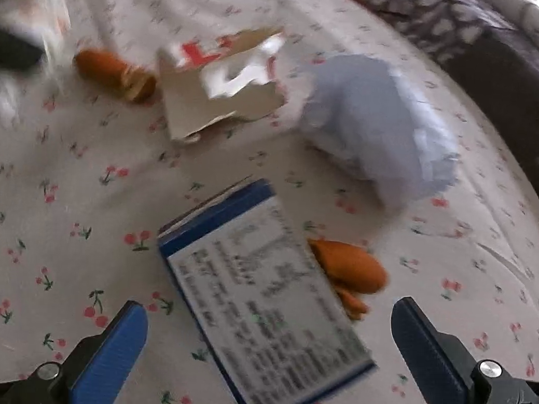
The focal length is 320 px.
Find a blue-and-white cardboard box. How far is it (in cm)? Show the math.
Location: (260, 315)
Endpoints: (202, 335), (320, 268)
Span in pixels = sqrt((320 - 202)^2 + (335 - 268)^2) = 136 px
True span: about 5.5 cm
Depth = focal length * true span / span in pixels = 320 * 5.5 / 136 = 12.9 cm
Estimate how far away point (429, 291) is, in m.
0.173
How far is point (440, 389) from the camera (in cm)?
7.0
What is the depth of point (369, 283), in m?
0.153
